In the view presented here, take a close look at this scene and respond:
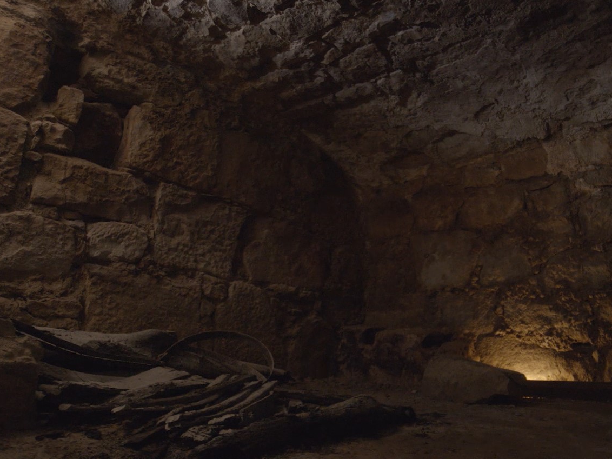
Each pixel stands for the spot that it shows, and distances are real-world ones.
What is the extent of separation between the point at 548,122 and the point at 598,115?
0.86 ft

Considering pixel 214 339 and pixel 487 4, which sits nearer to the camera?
pixel 487 4

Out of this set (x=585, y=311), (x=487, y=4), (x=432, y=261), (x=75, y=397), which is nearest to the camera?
(x=75, y=397)

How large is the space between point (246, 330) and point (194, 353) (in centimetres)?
81

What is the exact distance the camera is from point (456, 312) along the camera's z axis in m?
3.35

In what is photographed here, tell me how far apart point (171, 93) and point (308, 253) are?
52.1 inches

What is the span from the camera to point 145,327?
2.64 metres

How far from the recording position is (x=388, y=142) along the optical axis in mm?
3488

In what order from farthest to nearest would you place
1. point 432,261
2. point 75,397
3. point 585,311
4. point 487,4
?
point 432,261 > point 585,311 > point 487,4 > point 75,397

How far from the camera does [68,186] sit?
2.52 m

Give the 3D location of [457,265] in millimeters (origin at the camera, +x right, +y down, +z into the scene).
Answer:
(995, 238, 3438)

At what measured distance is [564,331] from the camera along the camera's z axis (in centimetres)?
290

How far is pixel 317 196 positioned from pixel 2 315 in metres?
2.04

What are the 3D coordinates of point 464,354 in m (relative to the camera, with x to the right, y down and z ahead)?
(0.95, 0.75, 3.16)

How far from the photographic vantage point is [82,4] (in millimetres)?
2642

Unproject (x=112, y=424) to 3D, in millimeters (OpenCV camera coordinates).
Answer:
(-612, 615, 1688)

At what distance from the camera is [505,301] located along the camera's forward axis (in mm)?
3174

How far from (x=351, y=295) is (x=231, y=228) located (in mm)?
1083

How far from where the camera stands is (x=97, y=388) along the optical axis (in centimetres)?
177

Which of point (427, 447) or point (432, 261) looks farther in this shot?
point (432, 261)

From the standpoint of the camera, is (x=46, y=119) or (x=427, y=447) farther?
(x=46, y=119)

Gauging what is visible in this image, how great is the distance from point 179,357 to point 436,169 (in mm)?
2170

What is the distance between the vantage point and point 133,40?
2830 mm
